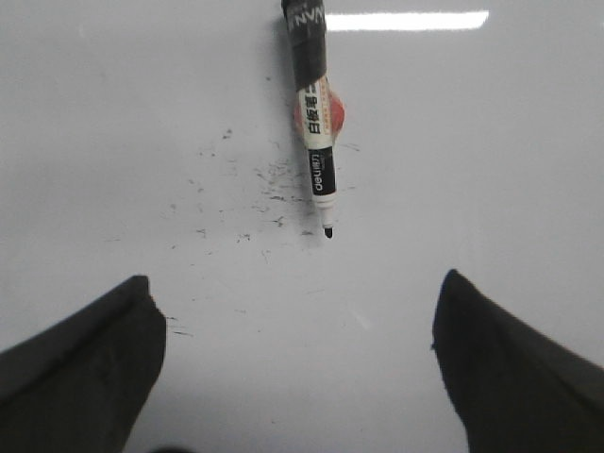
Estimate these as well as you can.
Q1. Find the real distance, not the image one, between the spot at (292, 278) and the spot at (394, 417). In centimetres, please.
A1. 14.3

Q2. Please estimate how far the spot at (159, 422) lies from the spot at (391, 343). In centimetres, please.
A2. 18.3

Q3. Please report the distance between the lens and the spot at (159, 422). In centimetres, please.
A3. 35.1

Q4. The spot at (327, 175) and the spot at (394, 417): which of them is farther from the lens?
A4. spot at (394, 417)

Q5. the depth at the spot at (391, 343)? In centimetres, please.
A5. 33.3

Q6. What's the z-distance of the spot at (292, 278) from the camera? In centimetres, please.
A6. 31.3

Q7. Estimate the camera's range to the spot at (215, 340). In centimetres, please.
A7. 32.7

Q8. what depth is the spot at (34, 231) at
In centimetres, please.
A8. 29.6

